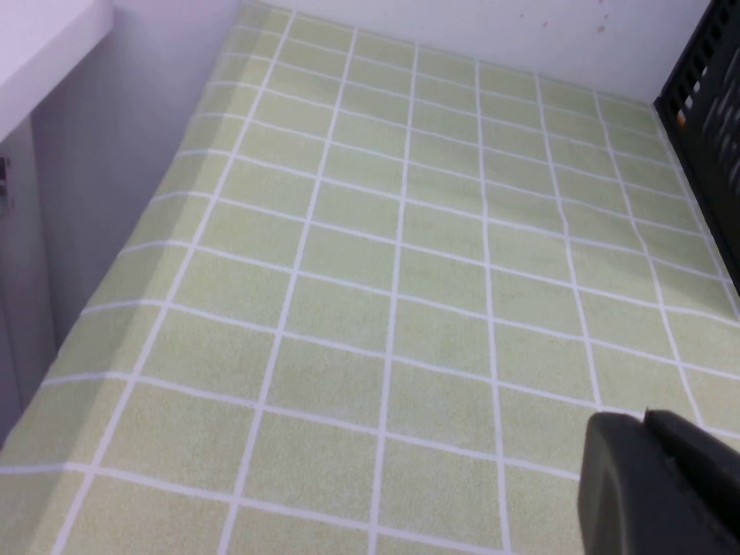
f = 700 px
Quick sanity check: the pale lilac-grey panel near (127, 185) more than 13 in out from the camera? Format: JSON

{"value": true}

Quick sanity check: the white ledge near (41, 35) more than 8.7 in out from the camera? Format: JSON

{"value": true}

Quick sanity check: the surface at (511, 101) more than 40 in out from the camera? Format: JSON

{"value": false}

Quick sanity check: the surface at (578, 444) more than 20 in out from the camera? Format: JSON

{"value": false}

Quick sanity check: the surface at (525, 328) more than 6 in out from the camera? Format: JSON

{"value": true}

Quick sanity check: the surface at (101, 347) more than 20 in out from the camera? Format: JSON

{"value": false}

